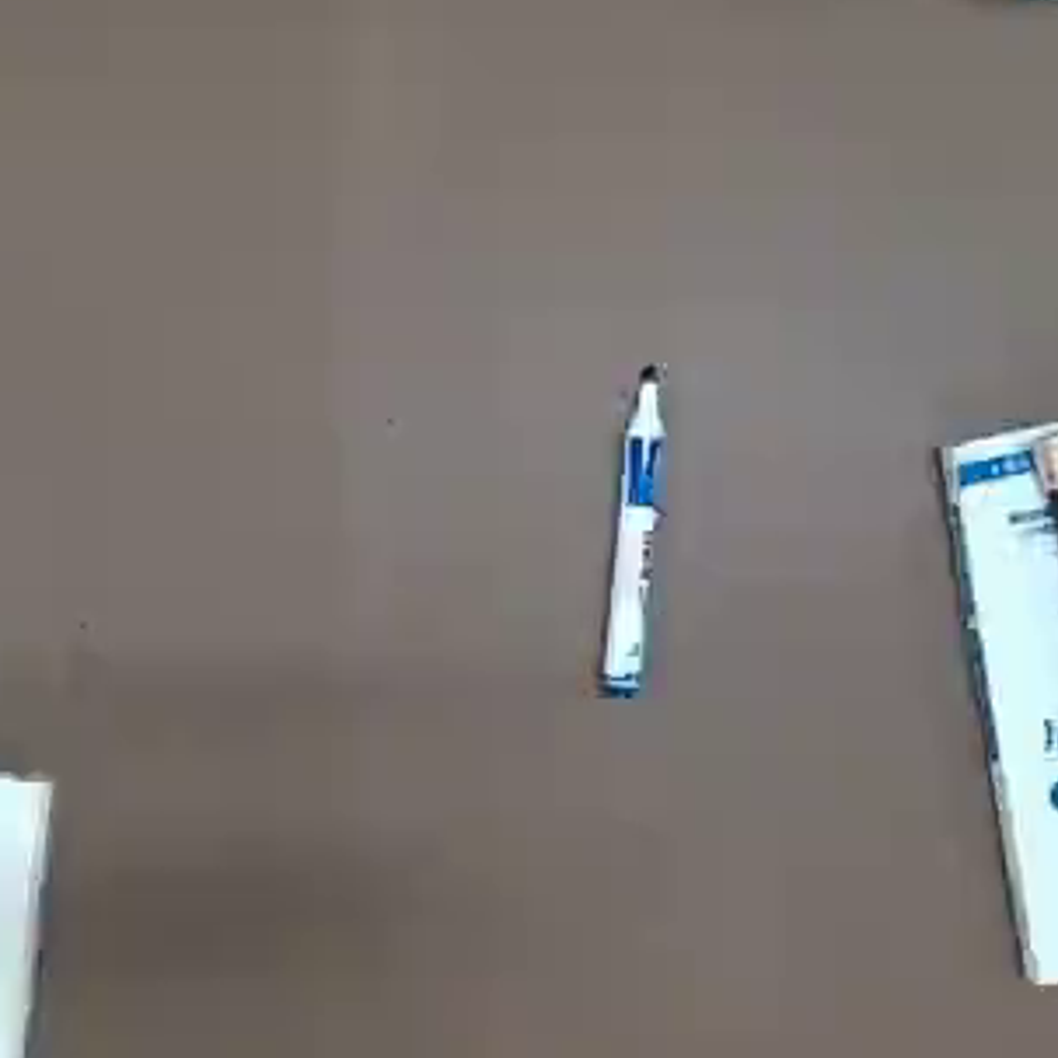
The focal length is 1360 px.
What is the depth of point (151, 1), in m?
0.539
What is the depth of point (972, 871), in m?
0.593
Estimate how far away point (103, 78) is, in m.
0.542
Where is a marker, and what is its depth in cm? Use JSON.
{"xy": [644, 438], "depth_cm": 55.8}
